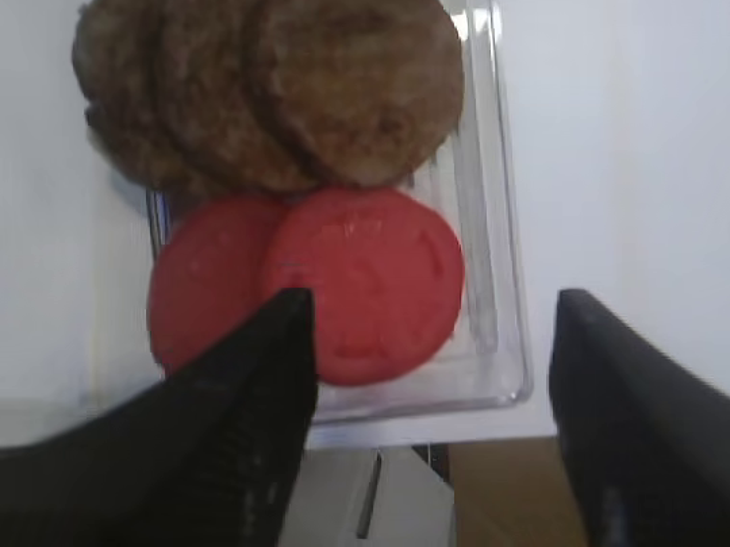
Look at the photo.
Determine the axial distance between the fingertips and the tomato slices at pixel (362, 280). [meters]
0.126
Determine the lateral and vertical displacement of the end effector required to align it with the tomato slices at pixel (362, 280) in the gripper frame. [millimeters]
left by 28 / down by 56
